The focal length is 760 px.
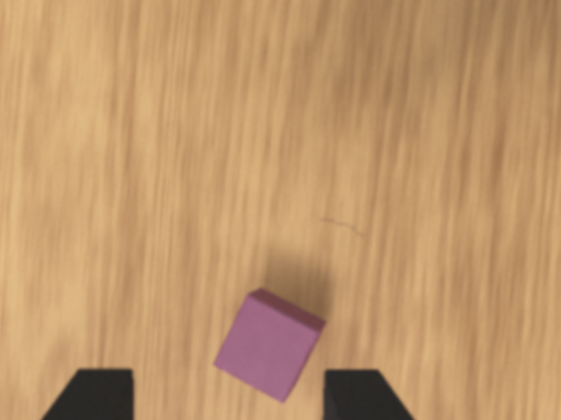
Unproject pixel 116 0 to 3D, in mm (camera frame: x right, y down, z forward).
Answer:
(-50, -64, 231)

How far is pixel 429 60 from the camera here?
0.216 m

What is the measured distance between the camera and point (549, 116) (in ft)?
0.692

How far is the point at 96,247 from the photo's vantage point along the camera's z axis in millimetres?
231

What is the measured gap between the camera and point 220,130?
22.5cm

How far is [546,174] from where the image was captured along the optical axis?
211 millimetres

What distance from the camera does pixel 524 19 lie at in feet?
0.697

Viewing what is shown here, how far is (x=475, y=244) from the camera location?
0.213 m

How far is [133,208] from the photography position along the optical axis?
22.9 cm

